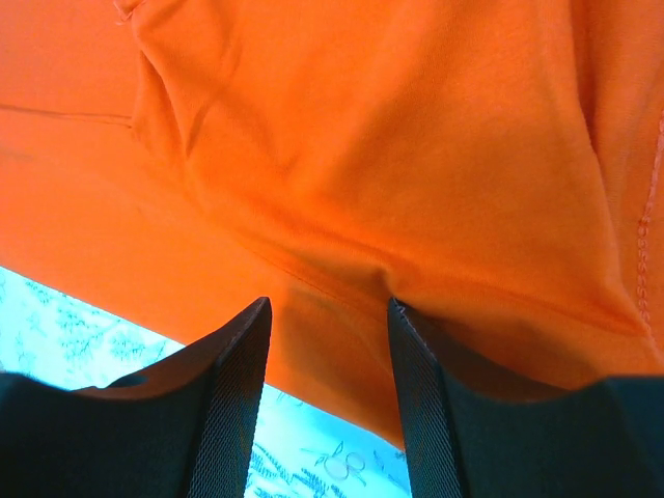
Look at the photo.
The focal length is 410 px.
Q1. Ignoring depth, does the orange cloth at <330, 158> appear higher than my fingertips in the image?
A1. Yes.

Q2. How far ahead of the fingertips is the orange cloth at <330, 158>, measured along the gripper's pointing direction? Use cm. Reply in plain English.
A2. In the gripper's forward direction, the gap from the tips to the orange cloth at <330, 158> measures 4cm.

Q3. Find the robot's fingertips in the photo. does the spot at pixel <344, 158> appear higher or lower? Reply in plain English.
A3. The spot at pixel <344, 158> is higher in the photo.

